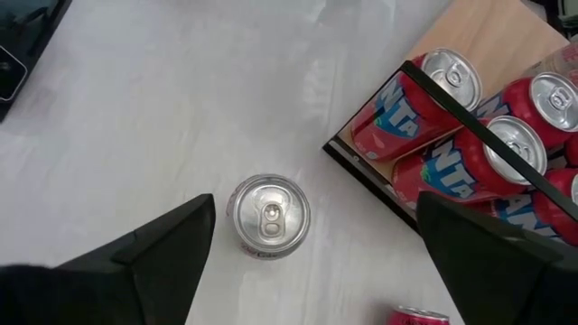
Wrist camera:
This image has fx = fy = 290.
| d(the spot at pixel 127,222, the silver Diet Coke can at 268,217) (cm) | 17.5 |
| the silver Diet Coke can at 268,217 depth estimate (cm) | 20.7 |
| the spot at pixel 103,87 depth (from camera) (cm) | 33.1 |
